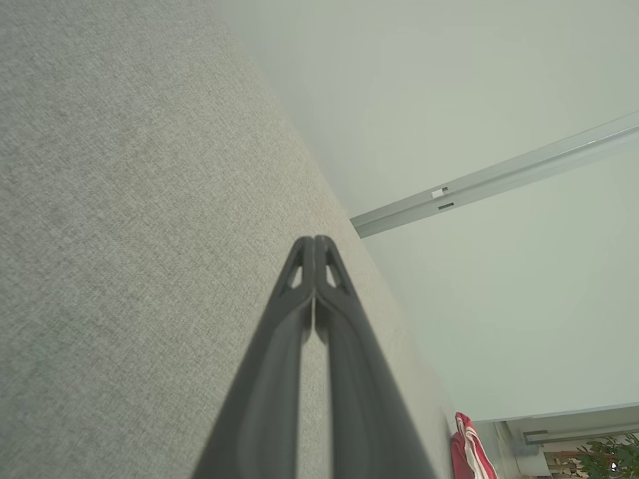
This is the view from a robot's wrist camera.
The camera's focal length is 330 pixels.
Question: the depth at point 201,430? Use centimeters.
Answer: ~17.0 centimetres.

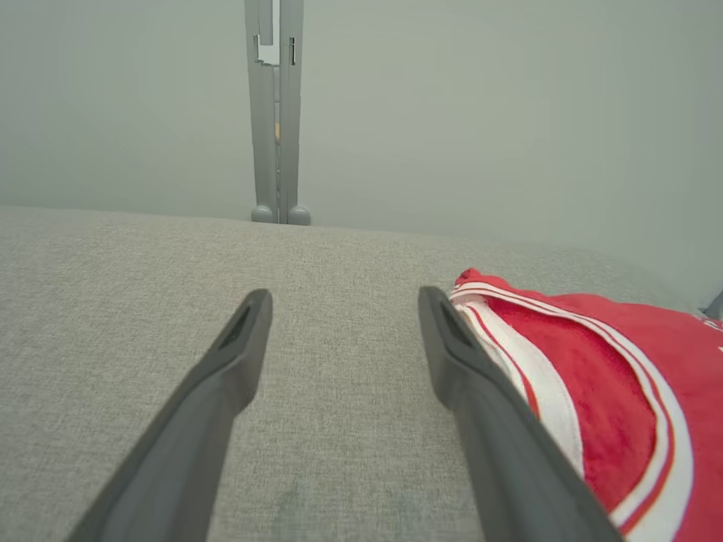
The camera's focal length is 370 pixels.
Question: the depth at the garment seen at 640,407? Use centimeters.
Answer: ~16.8 centimetres.

